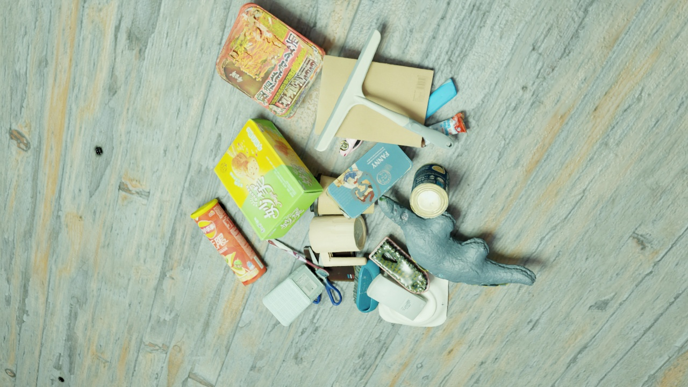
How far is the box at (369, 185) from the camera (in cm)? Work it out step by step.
Edges: (338, 205), (401, 148)
Real span parallel to the image plane ~ 17.1 cm
Apparent span = sqrt((401 - 338)**2 + (205 - 148)**2) = 85 px
Focal length ~ 490 px
Distance = focal length * real span / apparent span = 490 * 17.1 / 85 = 98.6 cm
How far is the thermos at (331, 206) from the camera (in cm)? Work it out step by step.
Edges: (315, 200), (373, 212)
Real span parallel to the image plane ~ 12.6 cm
Apparent span = sqrt((373 - 315)**2 + (212 - 200)**2) = 59 px
Distance = focal length * real span / apparent span = 490 * 12.6 / 59 = 104.6 cm
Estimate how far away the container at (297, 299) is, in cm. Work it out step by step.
Edges: (272, 314), (316, 275)
Real span parallel to the image plane ~ 13.8 cm
Apparent span = sqrt((316 - 272)**2 + (314 - 275)**2) = 59 px
Distance = focal length * real span / apparent span = 490 * 13.8 / 59 = 114.6 cm
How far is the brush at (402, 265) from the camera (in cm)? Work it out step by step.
Edges: (377, 245), (427, 290)
Real span parallel to the image plane ~ 14.7 cm
Apparent span = sqrt((427 - 377)**2 + (290 - 245)**2) = 67 px
Distance = focal length * real span / apparent span = 490 * 14.7 / 67 = 107.5 cm
